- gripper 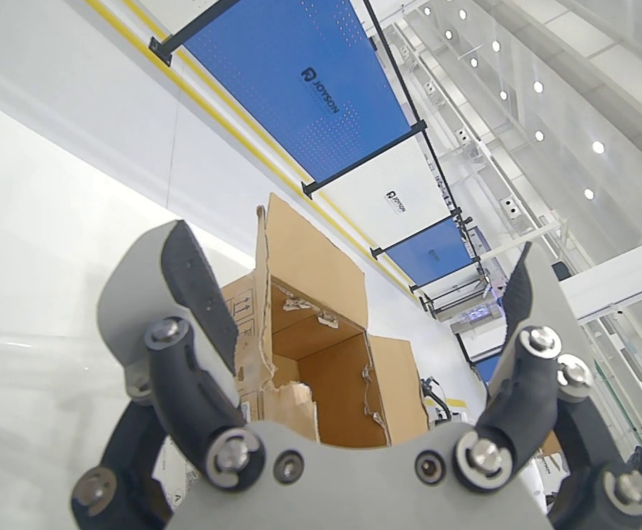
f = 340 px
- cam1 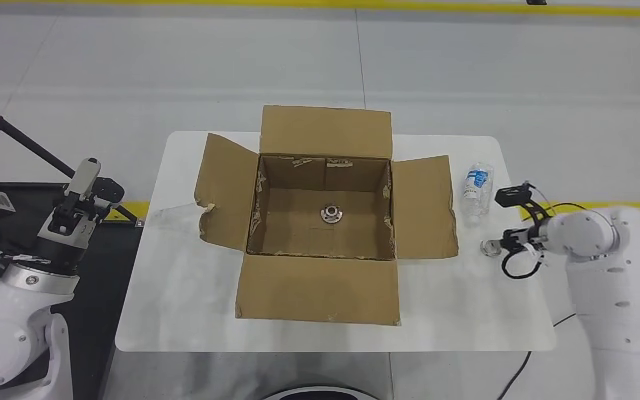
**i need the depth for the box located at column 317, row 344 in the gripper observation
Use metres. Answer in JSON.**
{"result_m": 0.64}

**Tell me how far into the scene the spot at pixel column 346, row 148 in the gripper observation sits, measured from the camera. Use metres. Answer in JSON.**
{"result_m": 2.67}

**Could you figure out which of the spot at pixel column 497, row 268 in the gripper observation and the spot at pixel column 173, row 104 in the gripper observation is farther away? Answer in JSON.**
{"result": "spot at pixel column 497, row 268 in the gripper observation"}

